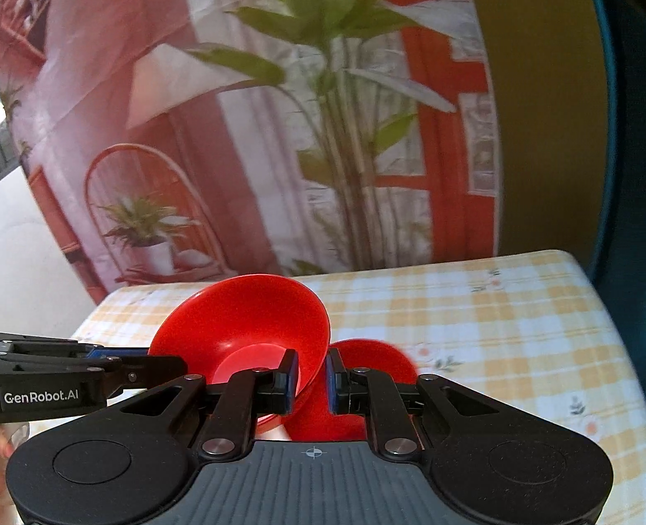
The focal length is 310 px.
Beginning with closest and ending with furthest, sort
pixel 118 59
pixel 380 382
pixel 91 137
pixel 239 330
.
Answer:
pixel 380 382 → pixel 239 330 → pixel 118 59 → pixel 91 137

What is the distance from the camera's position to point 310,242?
55.2 centimetres

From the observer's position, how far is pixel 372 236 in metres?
0.505

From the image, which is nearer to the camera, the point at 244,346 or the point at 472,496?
the point at 472,496

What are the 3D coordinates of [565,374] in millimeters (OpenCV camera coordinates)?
(243, 105, 223)

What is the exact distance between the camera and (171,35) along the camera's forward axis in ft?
1.203

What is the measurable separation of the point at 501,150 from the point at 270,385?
435mm

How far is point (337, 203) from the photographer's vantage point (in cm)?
49.1

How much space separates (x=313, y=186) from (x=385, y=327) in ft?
0.831

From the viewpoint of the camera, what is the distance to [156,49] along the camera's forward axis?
0.385 meters

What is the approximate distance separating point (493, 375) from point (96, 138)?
32.36 inches

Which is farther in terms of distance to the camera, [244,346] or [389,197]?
[389,197]

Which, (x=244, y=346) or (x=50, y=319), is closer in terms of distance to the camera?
(x=244, y=346)

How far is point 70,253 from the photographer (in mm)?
809

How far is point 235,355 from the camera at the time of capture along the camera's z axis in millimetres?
197

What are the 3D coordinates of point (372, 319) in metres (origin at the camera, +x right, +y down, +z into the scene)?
(0.061, 0.069, 0.374)

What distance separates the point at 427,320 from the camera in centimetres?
34.7

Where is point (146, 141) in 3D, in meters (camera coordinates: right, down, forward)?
(-0.338, -0.241, 0.501)

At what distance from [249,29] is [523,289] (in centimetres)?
52.2

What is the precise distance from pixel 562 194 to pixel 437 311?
29.7 centimetres

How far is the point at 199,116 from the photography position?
1.482 feet

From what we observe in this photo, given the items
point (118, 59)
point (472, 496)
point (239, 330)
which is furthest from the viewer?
point (118, 59)

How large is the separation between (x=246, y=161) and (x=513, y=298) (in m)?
0.448
